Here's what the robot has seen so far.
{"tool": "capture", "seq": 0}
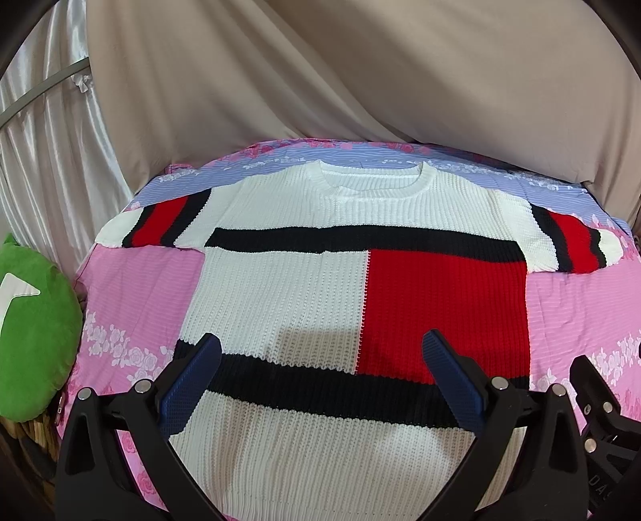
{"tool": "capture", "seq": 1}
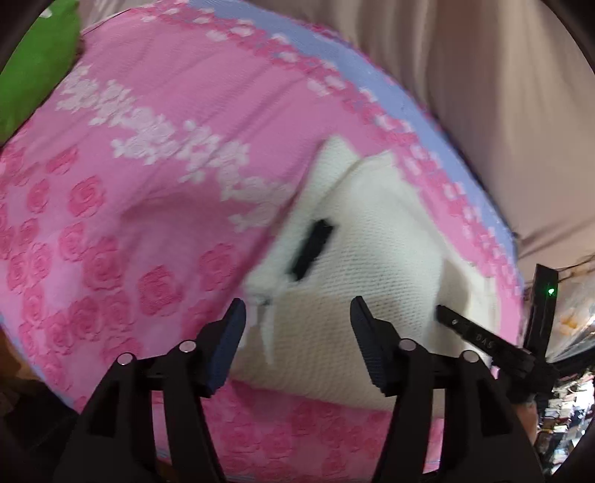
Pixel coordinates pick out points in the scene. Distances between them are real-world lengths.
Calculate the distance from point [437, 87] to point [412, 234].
It comes to 505 millimeters.
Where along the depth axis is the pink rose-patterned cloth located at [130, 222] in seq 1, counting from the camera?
Estimated at 138 millimeters.
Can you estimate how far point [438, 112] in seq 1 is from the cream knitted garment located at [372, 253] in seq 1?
About 593 millimeters.
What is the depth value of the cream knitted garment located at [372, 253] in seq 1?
About 189 millimeters.
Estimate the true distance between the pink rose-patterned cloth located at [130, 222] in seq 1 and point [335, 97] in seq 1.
Roughly 319 millimeters in a straight line.
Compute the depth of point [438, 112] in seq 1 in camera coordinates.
Roughly 485 millimeters from the viewpoint.
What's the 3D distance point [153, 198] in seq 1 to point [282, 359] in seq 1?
That's roughly 154 millimeters.
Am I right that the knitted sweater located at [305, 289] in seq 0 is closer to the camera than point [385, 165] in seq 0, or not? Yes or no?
Yes.
